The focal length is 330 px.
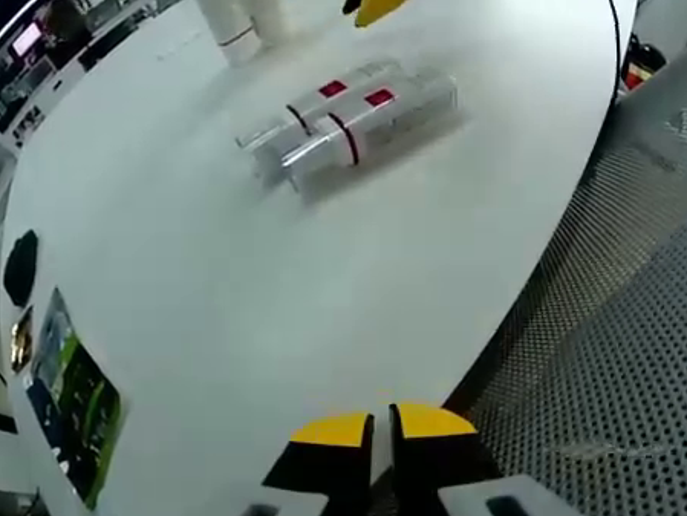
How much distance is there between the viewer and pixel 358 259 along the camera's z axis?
16.7 centimetres

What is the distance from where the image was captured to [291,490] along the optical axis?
0.064 m

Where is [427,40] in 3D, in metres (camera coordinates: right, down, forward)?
(0.075, -0.212, 0.255)

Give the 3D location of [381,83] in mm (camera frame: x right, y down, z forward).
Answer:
(22, -111, 184)

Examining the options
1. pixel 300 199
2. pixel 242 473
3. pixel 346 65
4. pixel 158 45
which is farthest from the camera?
pixel 158 45

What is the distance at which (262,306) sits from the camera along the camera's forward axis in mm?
167

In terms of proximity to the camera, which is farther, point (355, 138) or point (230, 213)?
point (230, 213)

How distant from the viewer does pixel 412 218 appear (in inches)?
6.73

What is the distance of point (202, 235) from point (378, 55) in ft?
0.704

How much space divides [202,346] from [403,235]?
0.415 ft

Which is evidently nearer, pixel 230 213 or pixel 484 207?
pixel 484 207

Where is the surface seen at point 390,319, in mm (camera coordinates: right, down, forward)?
(22, 29, 150)

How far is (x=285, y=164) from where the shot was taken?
18.2 cm

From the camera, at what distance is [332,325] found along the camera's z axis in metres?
0.155

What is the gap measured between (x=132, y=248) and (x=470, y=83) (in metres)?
0.292

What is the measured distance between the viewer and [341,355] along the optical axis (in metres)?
0.147

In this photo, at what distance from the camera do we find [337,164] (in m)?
0.187

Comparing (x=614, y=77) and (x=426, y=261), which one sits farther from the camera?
(x=614, y=77)

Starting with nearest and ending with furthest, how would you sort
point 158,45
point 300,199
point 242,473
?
point 242,473, point 300,199, point 158,45

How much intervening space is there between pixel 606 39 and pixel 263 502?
0.510 m

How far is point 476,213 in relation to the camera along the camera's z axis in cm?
16.4

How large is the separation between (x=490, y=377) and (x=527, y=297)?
4.4cm
